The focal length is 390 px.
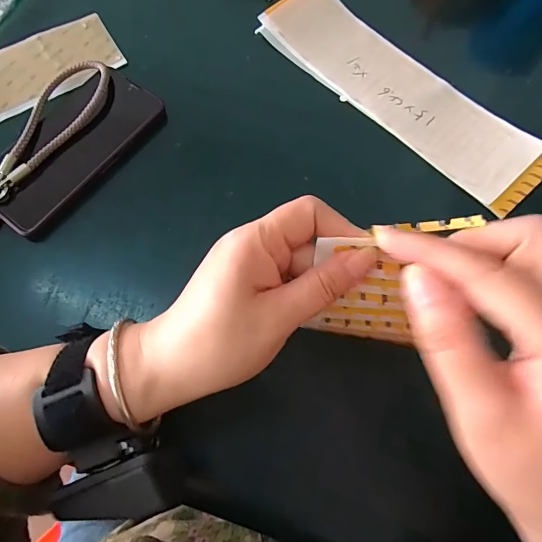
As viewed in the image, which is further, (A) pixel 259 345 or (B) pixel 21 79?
(B) pixel 21 79

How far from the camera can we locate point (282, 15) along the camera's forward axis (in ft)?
1.21

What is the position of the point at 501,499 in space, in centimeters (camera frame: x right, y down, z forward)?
(9.4, 9.4, 18.2)

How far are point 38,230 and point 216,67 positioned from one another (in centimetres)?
22.5

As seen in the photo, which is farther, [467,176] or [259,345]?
[467,176]

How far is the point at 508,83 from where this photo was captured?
21.66 inches

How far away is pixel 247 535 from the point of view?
337mm

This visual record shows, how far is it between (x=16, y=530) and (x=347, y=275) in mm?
253

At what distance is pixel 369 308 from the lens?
221 mm

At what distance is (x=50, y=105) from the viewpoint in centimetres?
31.5

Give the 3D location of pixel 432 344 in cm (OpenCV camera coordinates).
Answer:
(6.7, 3.0, 17.5)

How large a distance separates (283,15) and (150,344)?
1.146ft

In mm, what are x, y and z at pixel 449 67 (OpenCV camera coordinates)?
(245, -285, 544)

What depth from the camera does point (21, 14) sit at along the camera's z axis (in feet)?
1.15

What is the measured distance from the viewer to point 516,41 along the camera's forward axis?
49.3 centimetres

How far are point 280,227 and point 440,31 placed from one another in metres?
0.47

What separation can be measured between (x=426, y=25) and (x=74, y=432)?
57.5 centimetres

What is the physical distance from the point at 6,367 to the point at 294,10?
1.304 feet

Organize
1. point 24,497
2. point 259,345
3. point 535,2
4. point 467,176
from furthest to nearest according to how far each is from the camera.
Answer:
point 535,2 > point 467,176 > point 24,497 > point 259,345

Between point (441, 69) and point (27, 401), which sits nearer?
point (27, 401)

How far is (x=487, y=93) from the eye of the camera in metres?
0.57

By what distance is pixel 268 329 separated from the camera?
18.5cm

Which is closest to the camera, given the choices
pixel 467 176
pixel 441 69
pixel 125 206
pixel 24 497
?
pixel 24 497
